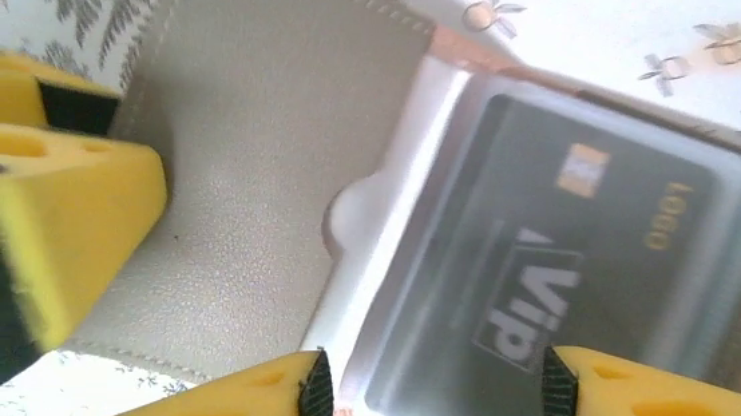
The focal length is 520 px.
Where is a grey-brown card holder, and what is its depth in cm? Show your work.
Position in the image: (269, 90)
Endpoints: (115, 122), (326, 208)
Span in the image = sqrt((326 - 115)**2 + (208 - 122)**2) = 228 px
Physical span ~ 5.8 cm
Distance from the camera = focal length * physical span / span in the image = 520 * 5.8 / 228 = 13.2 cm
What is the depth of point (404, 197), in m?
0.135
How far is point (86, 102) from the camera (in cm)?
13.0
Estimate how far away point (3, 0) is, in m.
0.197
